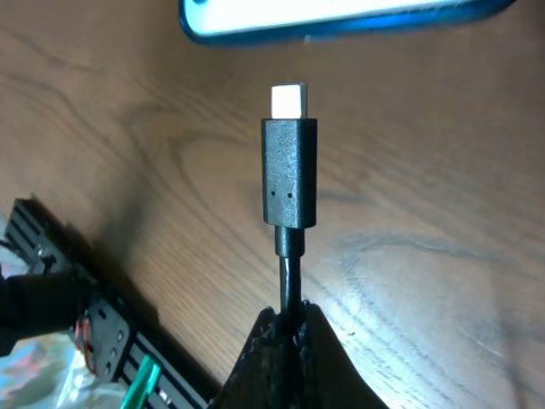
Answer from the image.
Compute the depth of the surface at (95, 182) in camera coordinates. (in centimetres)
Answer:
~44.7 centimetres
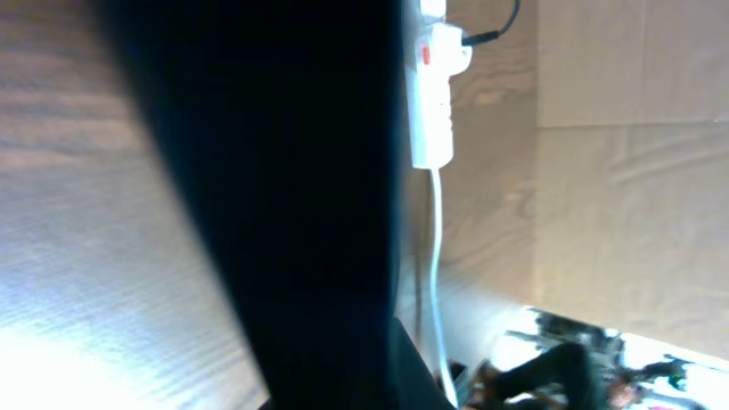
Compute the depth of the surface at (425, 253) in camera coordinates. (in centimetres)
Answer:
~48.2 centimetres
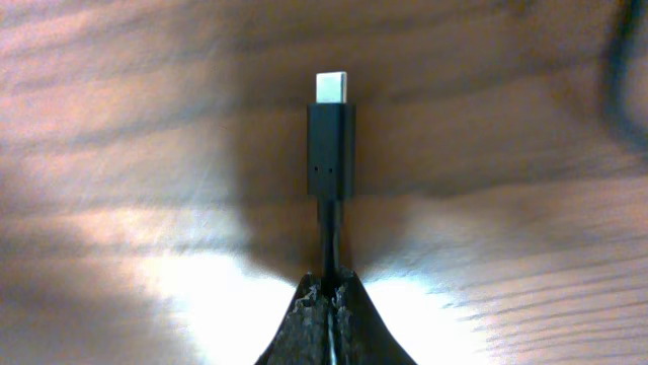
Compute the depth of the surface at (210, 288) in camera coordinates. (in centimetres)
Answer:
~9.8 centimetres
